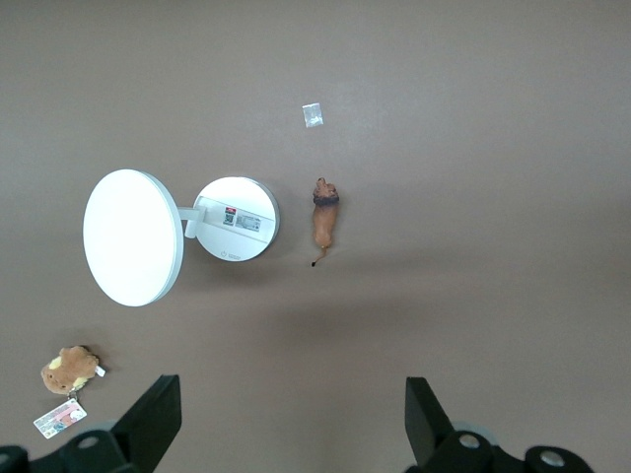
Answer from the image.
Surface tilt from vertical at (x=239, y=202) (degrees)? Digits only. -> 86
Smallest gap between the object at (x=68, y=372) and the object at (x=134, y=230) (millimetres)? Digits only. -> 256
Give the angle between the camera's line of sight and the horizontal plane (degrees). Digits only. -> 80
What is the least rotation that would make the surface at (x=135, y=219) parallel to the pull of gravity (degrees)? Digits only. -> 69
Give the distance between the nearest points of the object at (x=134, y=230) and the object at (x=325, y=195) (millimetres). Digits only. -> 50
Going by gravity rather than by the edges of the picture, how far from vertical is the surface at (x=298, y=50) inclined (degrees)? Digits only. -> 90
